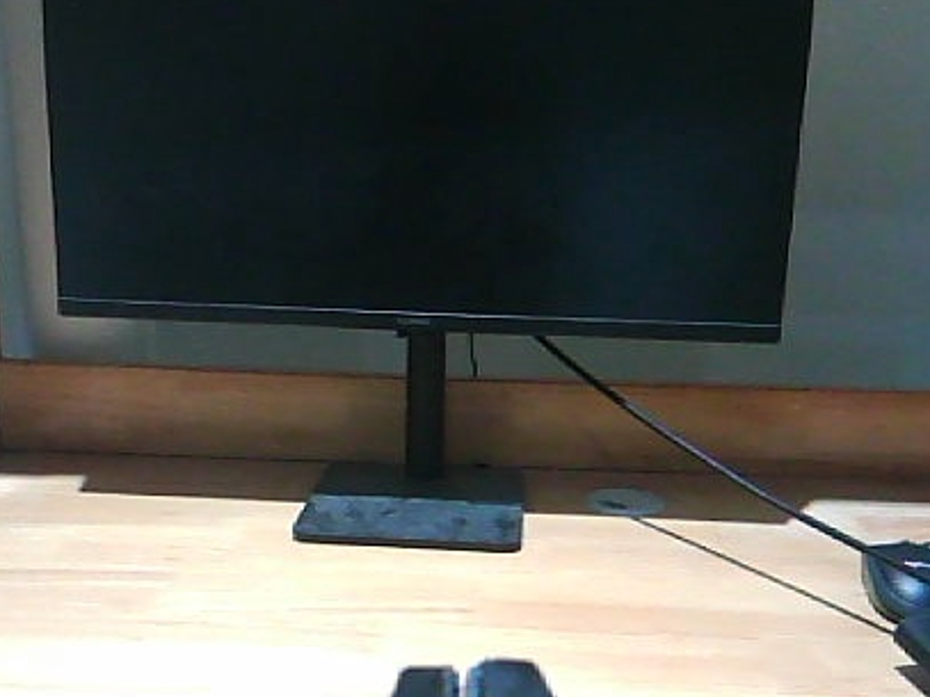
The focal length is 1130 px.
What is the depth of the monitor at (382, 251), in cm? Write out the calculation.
Real span ≈ 53.9 cm
Edge pixels: (55, 251), (787, 251)
Span in the image = 787 - 55 = 732 px
Depth = focal length × real span / span in the image = 1130 × 53.9 / 732 = 83.2 cm
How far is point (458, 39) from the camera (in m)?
0.811
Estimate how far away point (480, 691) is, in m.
0.107
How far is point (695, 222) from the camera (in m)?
0.842
